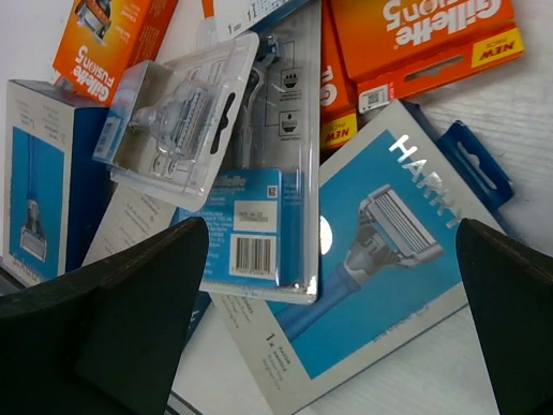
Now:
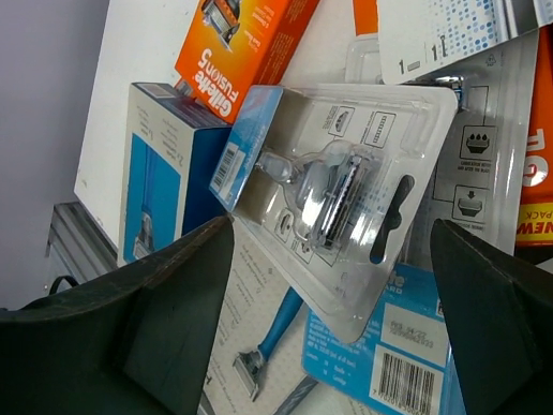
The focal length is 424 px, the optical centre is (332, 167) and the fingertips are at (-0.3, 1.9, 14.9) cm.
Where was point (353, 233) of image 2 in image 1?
[200, 143]
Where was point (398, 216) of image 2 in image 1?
[225, 119]
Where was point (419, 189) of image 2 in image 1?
[238, 98]
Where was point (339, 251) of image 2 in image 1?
[192, 160]
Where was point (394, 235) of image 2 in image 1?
[224, 132]
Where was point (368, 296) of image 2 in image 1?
[209, 175]
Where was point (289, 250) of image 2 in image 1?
[160, 178]
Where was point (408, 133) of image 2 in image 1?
[232, 67]
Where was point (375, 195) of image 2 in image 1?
[213, 114]
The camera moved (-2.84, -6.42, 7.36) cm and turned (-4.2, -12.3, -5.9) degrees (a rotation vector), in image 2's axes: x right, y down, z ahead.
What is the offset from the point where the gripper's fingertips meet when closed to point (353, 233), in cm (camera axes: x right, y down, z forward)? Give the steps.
In image 1: (200, 143)
Lens distortion: small
Without the rotation = (200, 143) rotated by (4.2, 12.3, 5.9) degrees = (299, 105)
Parallax in y = 105 - 233 = -128 px
Pixels from centre = 105 - 167 = -62 px
Depth = (focal length * move down - pixels from centre * move ahead) / parallax = (424 * (-6.42) - (-62) * 7.36) / (-128) = (-2722.08 - (-456.32)) / (-128) = -2265.76 / (-128) = 17.7 cm
Right of the camera = (x - centre x) * depth / focal length = (353 - 332) * 17.7 / 424 = 0.9 cm
Down from the camera = (y - centre y) * depth / focal length = (233 - 167) * 17.7 / 424 = 2.8 cm
From the fingertips = (right, down, depth) - fingertips = (0.9, 2.8, 17.7) - (-0.3, 1.9, 14.9) = (1.2, 0.9, 2.8) cm
Is that point where the fingertips would close? no
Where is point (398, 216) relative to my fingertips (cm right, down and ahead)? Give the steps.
In image 1: (225, 119)
Lens distortion: small
Without the rotation = (225, 119) rotated by (4.2, 12.3, 5.9) degrees = (324, 83)
Parallax in y = 83 - 216 = -133 px
Pixels from centre = 83 - 167 = -84 px
Depth = (focal length * move down - pixels from centre * move ahead) / parallax = (424 * (-6.42) - (-84) * 7.36) / (-133) = (-2722.08 - (-618.24)) / (-133) = -2103.84 / (-133) = 15.8 cm
Right of the camera = (x - centre x) * depth / focal length = (398 - 332) * 15.8 / 424 = 2.5 cm
Down from the camera = (y - centre y) * depth / focal length = (216 - 167) * 15.8 / 424 = 1.8 cm
From the fingertips = (right, down, depth) - fingertips = (2.5, 1.8, 15.8) - (-0.3, 1.9, 14.9) = (2.8, -0.1, 0.9) cm
Is that point where the fingertips would close? maybe
